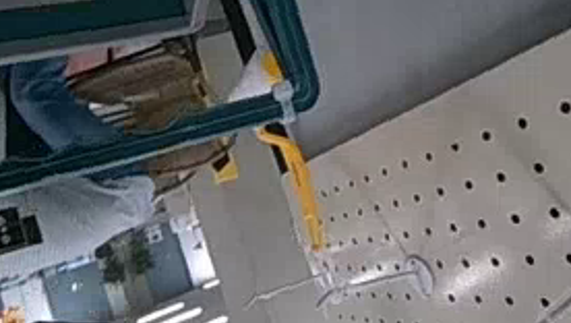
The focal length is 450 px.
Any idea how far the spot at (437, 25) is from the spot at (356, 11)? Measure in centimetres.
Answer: 10.2
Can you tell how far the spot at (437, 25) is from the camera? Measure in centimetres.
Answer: 33.6
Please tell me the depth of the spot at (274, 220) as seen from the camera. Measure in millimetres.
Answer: 2316
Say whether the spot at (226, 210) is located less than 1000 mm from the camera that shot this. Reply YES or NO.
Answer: NO
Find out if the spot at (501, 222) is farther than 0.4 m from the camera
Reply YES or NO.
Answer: NO
